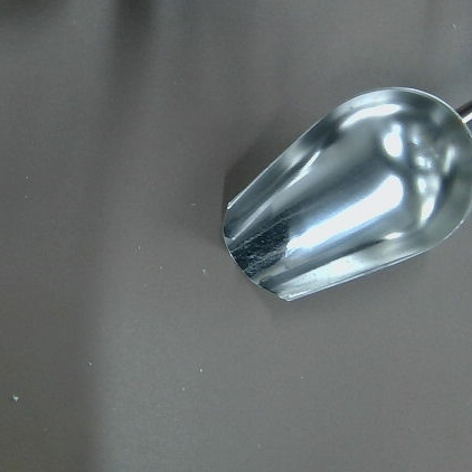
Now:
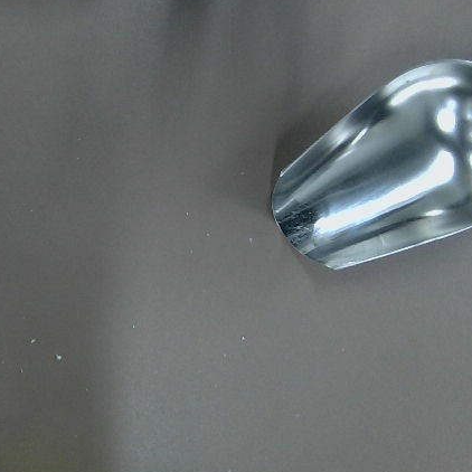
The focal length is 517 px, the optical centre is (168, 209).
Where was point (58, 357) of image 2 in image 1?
[15, 398]
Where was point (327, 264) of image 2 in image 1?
[280, 295]
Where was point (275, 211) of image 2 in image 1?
[228, 240]
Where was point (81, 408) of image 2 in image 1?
[40, 449]
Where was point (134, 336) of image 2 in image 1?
[91, 373]
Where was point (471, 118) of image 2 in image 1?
[417, 142]
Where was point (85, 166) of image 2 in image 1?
[34, 204]
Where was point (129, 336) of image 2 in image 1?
[86, 373]
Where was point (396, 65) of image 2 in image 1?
[343, 89]
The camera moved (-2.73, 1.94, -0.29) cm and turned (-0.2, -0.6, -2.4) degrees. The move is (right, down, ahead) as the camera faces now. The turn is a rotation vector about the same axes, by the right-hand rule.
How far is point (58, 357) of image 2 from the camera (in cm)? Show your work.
Same point in image 1: (15, 398)
Lens distortion: small
Without the rotation = (15, 398) rotated by (0.2, 0.6, 2.4) degrees = (13, 389)
Parallax in x = 13 − 58 = -45 px
Pixels from centre = 13 − 168 = -155 px
Depth = (focal length × move right − pixels from centre × move ahead) ÷ parallax = (517 × (-2.73) − (-155) × (-0.29)) ÷ (-45) = (-1411.41 − 44.95) ÷ (-45) = -1456.36 ÷ (-45) = 32.4 cm
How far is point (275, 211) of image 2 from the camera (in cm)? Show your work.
Same point in image 1: (228, 240)
Lens distortion: small
Without the rotation = (228, 240) rotated by (0.2, 0.6, 2.4) degrees = (232, 241)
Parallax in x = 232 − 275 = -43 px
Pixels from centre = 232 − 168 = 64 px
Depth = (focal length × move right − pixels from centre × move ahead) ÷ parallax = (517 × (-2.73) − 64 × (-0.29)) ÷ (-43) = (-1411.41 − (-18.56)) ÷ (-43) = -1392.85 ÷ (-43) = 32.4 cm
